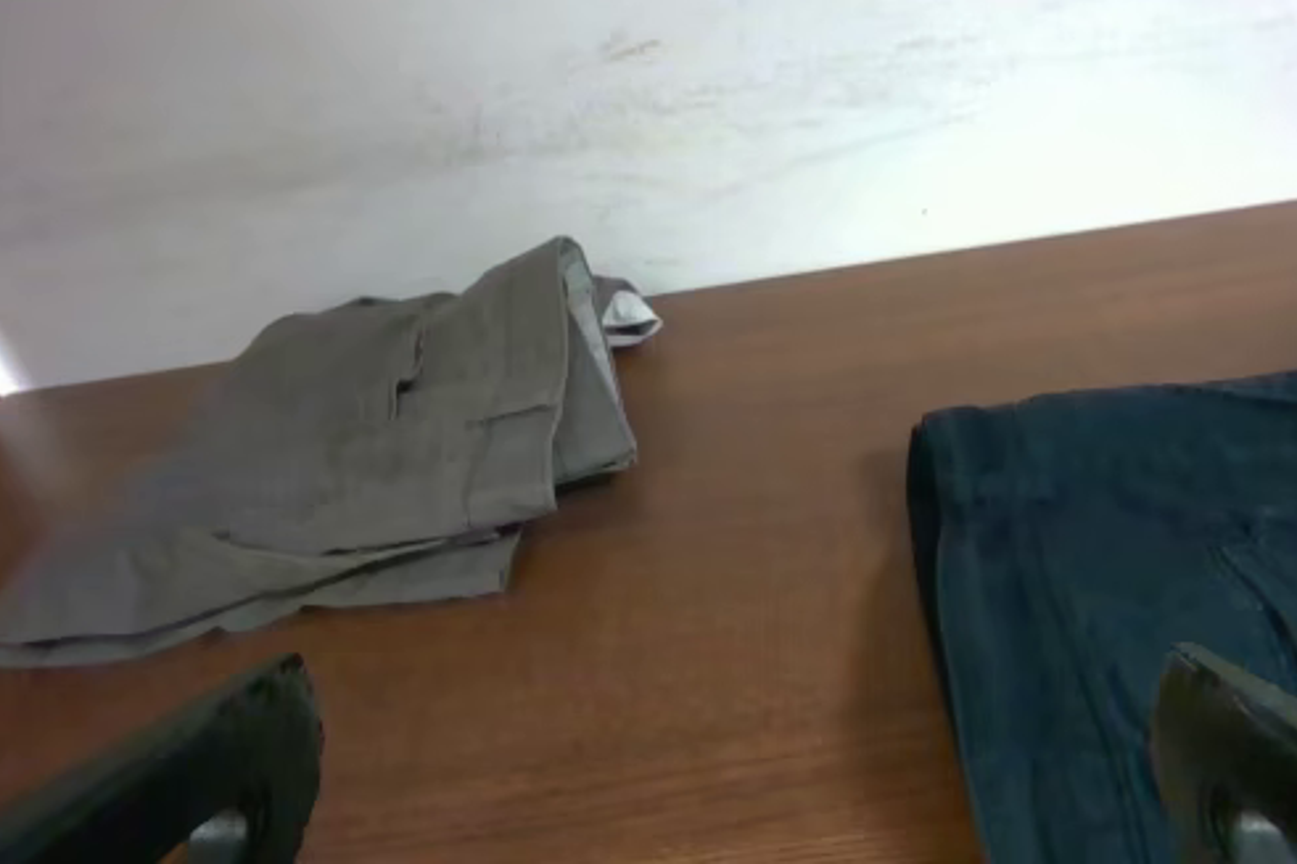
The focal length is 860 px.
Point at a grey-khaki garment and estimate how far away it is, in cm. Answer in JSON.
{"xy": [400, 418], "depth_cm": 43.7}
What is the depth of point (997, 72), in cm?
56.6
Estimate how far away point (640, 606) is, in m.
0.352
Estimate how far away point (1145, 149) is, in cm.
59.6
